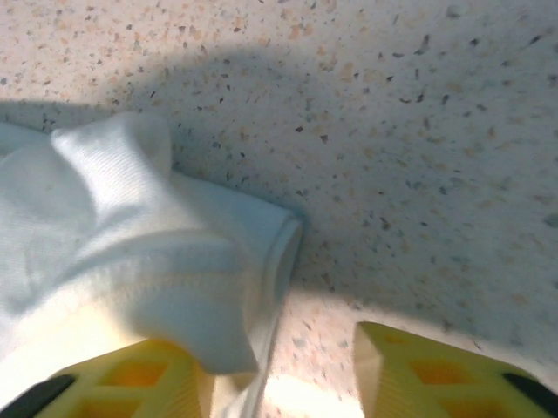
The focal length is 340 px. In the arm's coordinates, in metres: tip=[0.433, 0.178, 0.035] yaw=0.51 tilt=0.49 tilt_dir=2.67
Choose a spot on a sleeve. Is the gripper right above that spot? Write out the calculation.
Sleeve: at (183, 279)
Where the gripper would land: (303, 313)
Offset right in the image ≈ -0.020 m
Offset up in the image ≈ 0.020 m
Image right, in the arm's axes = (cos(yaw), sin(yaw)) = (cos(0.51), sin(0.51)) = (0.873, 0.488)
Image up, in the arm's axes = (-sin(yaw), cos(yaw)) = (-0.488, 0.873)
Move = offset right × image right + offset up × image up = -0.020 × (0.873, 0.488) + 0.020 × (-0.488, 0.873) = (-0.027, 0.008) m
Goal = tip + move = (0.433, 0.178) + (-0.027, 0.008) = (0.406, 0.186) m
Distance to move = √((-0.027)² + 0.008²) = 0.028 m
Lined up (within 0.02 m)? 0.028 ≥ 0.02, so no
